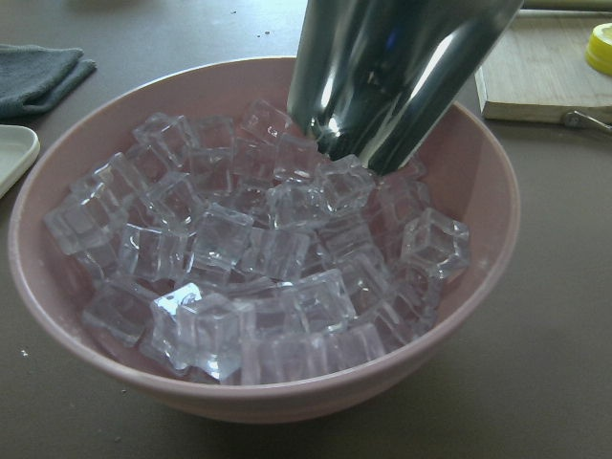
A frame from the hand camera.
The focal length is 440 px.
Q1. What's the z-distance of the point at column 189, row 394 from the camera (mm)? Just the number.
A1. 126

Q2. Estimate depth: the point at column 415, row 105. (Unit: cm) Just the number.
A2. 20.5

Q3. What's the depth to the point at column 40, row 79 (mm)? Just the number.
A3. 436

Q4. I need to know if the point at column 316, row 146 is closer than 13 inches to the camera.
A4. yes

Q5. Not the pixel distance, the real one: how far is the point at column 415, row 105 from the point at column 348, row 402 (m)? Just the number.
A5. 0.133

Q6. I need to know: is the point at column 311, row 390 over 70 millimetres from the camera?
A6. yes

